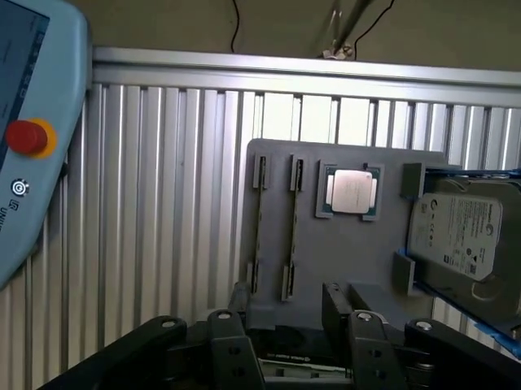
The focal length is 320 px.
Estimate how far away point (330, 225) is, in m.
0.33
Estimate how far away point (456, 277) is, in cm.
24.9
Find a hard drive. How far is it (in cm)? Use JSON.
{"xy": [466, 218], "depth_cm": 24.3}
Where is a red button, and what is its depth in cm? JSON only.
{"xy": [26, 137], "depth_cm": 27.5}
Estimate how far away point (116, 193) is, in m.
0.34
